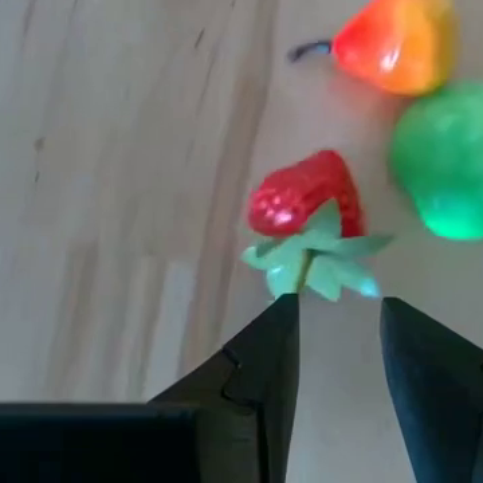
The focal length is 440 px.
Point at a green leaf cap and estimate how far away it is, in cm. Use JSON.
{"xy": [315, 262], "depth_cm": 12.0}
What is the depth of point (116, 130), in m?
0.136
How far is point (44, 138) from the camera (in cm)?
13.5
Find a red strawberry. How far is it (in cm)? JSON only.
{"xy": [303, 201], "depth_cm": 10.9}
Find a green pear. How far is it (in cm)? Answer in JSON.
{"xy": [478, 153], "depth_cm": 11.7}
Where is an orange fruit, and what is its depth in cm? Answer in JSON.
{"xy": [399, 48], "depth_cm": 11.8}
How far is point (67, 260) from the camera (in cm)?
13.2
